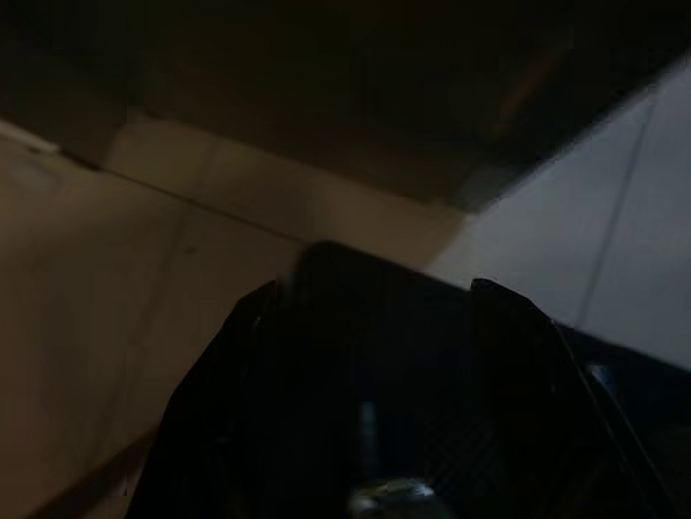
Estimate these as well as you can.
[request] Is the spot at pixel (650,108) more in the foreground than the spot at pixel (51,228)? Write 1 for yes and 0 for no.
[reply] 1
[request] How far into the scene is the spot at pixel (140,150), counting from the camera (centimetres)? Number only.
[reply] 75.3
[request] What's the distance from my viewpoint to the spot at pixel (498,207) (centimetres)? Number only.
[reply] 66.3
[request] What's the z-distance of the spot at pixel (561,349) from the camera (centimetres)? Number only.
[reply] 7.8
